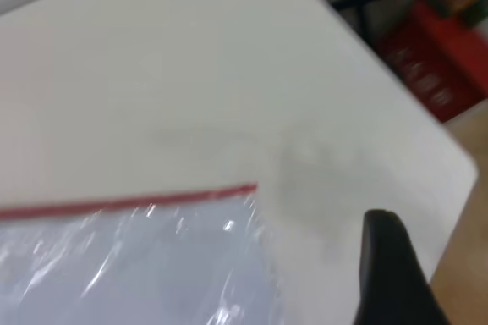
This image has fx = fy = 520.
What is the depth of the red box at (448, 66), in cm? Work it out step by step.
Actual size ~ 36.1 cm
Endpoints: (403, 21), (482, 100)
Size in the image = sqrt((482 - 403)**2 + (100 - 21)**2) = 112 px
Distance = focal length * actual size / size in the image = 520 * 36.1 / 112 = 167.6 cm
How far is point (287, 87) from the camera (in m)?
0.764
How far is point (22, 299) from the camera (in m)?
0.464
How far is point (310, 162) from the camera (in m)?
0.720
